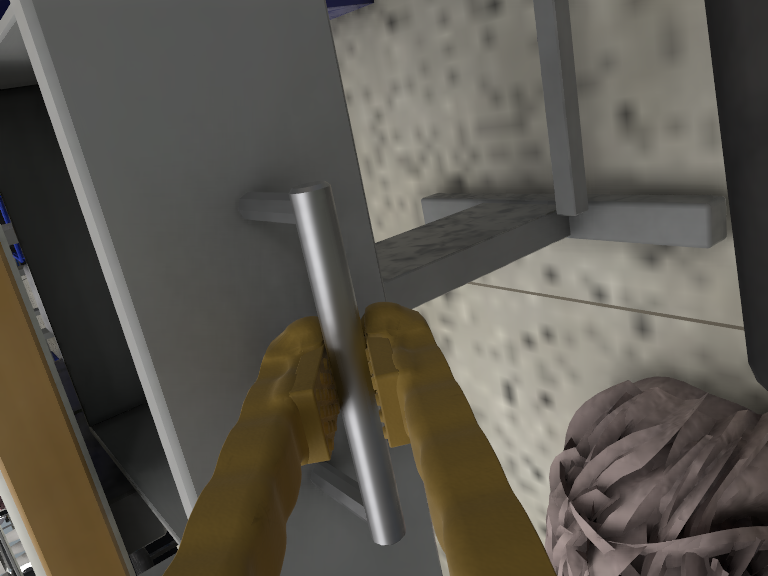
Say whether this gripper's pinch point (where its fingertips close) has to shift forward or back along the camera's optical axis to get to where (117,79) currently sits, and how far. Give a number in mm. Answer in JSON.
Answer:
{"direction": "back", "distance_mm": 22}

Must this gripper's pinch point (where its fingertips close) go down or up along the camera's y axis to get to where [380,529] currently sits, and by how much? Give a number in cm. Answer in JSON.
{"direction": "down", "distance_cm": 4.7}

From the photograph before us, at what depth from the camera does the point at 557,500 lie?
808 millimetres

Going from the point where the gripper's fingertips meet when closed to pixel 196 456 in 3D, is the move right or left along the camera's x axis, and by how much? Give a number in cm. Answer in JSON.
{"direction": "left", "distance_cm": 4.3}

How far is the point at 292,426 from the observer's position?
133mm

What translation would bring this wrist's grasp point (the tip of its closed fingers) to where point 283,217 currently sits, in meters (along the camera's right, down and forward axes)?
(-0.016, -0.036, -0.018)

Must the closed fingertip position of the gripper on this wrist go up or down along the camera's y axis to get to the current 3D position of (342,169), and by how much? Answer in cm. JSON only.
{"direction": "up", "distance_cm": 5.5}

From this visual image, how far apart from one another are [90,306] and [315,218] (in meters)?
0.331

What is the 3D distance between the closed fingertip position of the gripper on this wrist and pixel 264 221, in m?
0.045

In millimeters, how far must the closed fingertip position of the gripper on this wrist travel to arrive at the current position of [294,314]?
26

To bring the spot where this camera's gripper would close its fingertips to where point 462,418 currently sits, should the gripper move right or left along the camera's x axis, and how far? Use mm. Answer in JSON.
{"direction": "right", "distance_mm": 23}

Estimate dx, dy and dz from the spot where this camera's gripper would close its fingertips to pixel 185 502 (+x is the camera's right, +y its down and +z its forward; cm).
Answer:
(-4.9, 4.4, 1.0)

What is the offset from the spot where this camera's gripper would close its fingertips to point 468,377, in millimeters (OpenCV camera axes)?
(175, 157, 1060)

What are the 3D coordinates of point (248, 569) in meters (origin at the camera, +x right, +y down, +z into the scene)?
(-0.020, 0.041, 0.091)

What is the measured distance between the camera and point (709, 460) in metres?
0.692

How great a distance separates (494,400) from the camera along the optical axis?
1.192m

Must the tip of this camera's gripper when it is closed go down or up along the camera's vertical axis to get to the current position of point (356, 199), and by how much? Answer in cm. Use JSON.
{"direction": "up", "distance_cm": 4.6}

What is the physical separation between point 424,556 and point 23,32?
20.8 centimetres

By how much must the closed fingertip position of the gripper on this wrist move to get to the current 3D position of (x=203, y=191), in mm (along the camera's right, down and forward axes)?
(-39, -44, -6)
